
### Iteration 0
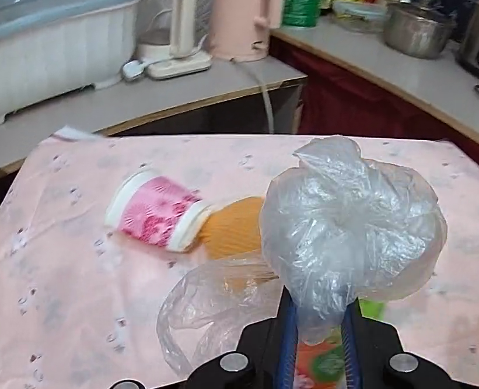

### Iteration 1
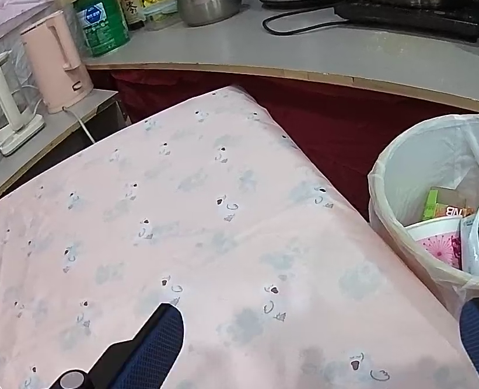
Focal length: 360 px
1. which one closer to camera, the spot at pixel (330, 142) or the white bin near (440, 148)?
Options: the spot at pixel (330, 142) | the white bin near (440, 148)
the white bin near (440, 148)
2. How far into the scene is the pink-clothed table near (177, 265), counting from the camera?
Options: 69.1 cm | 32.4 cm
32.4 cm
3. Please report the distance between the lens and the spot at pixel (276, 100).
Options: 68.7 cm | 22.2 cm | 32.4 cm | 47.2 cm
68.7 cm
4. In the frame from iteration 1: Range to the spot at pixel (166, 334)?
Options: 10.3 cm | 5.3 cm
10.3 cm
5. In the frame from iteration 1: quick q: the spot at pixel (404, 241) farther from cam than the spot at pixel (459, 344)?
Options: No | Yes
Yes
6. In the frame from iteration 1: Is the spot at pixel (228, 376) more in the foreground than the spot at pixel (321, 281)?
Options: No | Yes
Yes
